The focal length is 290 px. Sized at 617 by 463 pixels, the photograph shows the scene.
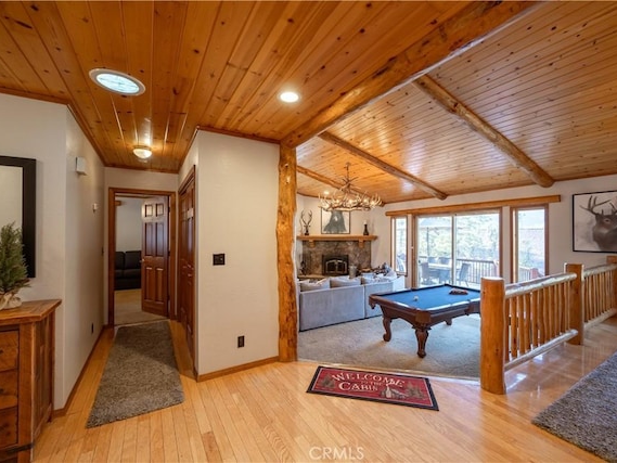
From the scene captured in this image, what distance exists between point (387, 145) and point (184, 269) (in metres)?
3.74

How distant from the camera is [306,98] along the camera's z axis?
2322 millimetres

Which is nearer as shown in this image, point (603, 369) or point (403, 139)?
point (603, 369)

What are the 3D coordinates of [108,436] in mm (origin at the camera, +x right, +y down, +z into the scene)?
(-1372, 1413, 2059)

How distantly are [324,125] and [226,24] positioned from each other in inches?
49.0

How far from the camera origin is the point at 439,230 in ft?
23.7

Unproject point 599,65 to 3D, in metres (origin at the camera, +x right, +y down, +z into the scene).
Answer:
(2.72, -1.55, 2.64)

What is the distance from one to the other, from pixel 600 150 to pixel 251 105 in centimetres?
483

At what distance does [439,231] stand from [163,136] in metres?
6.42

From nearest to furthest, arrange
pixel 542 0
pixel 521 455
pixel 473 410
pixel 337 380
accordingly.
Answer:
pixel 542 0, pixel 521 455, pixel 473 410, pixel 337 380

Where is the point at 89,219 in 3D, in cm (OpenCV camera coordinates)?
(-239, -13, 328)

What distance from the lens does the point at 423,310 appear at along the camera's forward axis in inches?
133

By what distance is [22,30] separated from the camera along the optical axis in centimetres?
157

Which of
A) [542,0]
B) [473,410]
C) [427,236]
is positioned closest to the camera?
[542,0]

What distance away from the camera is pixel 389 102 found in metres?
3.72

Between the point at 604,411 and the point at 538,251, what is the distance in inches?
161

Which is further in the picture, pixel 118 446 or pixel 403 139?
pixel 403 139

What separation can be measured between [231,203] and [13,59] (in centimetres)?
172

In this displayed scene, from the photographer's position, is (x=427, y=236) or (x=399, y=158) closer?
(x=399, y=158)

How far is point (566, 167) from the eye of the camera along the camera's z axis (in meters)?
4.62

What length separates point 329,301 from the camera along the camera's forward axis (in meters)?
4.66

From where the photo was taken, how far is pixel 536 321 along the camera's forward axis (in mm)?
2991

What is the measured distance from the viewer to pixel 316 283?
4.73 m
